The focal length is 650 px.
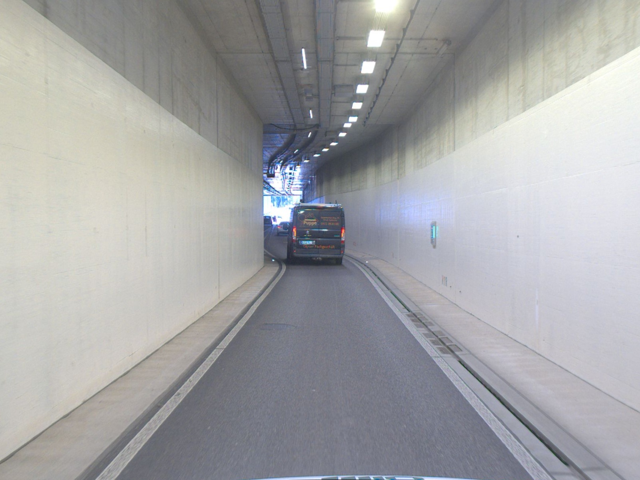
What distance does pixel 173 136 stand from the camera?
916cm

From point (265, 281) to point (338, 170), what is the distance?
70.0 ft

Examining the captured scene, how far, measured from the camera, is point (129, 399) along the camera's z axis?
19.6 ft

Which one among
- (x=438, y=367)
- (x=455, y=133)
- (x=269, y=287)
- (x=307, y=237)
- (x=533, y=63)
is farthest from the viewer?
(x=307, y=237)

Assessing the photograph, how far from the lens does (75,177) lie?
555cm

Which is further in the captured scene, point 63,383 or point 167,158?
point 167,158

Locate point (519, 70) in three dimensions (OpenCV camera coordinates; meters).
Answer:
(2.78, -2.25, 8.91)

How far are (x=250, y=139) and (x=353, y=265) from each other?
25.0 feet

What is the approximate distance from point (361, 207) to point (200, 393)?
26.8 m

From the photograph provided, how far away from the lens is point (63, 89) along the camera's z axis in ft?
17.4

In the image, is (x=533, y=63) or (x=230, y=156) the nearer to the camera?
(x=533, y=63)

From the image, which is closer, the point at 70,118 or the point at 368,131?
the point at 70,118

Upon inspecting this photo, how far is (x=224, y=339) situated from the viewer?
30.2 feet

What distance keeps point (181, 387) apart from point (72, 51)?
320 cm

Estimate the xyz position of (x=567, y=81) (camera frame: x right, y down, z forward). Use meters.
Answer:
(2.79, -1.70, 7.20)

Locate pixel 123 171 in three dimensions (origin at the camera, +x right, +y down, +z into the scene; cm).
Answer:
(-209, -70, 691)

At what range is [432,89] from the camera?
53.1 ft

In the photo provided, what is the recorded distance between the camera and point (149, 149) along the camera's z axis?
26.0 ft

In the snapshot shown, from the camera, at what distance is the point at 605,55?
245 inches

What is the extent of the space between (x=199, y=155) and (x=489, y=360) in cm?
599

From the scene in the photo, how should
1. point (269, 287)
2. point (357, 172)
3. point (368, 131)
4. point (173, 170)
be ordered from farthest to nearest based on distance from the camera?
point (357, 172) → point (368, 131) → point (269, 287) → point (173, 170)

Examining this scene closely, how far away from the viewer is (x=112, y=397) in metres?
5.96

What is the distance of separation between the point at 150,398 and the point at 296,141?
23863 millimetres
